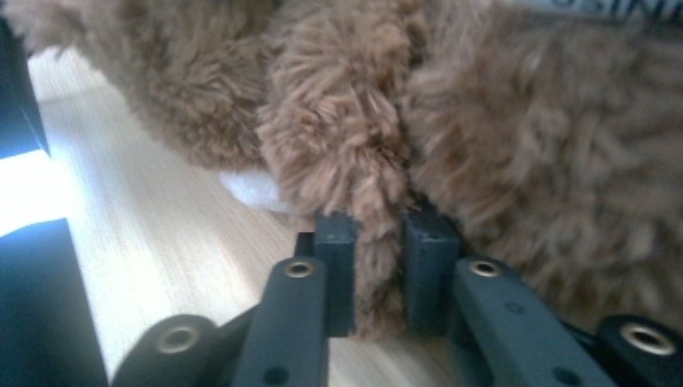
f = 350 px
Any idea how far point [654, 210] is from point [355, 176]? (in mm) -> 60 millimeters
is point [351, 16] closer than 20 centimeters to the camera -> Yes
